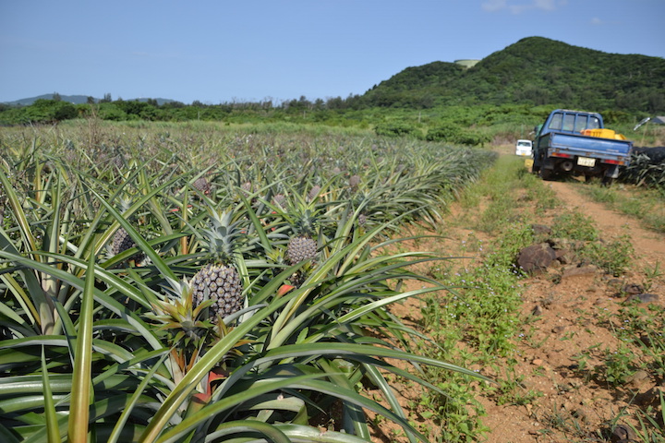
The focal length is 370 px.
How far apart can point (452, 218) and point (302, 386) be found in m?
4.92

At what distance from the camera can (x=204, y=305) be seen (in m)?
0.97

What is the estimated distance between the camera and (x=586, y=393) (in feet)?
6.44

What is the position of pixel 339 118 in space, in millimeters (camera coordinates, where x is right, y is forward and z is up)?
(593, 31875, 8817)

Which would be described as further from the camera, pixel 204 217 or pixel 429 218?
pixel 429 218

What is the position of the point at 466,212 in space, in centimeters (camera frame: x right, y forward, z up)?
(213, 591, 14)

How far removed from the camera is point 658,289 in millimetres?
3074

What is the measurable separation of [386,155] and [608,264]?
343 cm

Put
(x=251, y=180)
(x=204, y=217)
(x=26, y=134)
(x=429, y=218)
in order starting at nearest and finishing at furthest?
(x=204, y=217) → (x=251, y=180) → (x=429, y=218) → (x=26, y=134)

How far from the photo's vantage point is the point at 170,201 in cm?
229

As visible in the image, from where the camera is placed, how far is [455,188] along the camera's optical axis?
23.2 feet

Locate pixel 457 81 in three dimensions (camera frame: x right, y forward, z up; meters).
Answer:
(25.28, 75.19, 28.26)

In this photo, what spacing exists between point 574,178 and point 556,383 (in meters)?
10.1

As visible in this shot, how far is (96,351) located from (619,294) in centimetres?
365

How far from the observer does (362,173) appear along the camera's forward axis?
179 inches

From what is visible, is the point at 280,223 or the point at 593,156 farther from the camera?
the point at 593,156

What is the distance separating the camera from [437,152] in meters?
8.30

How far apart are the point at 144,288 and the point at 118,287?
0.11m

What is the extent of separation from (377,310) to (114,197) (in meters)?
1.38

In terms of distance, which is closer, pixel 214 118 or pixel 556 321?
pixel 556 321

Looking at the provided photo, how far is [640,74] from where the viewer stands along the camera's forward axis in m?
54.4

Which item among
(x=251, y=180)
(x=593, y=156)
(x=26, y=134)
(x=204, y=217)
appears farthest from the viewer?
(x=593, y=156)

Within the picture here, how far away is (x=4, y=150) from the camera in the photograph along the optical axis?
356cm
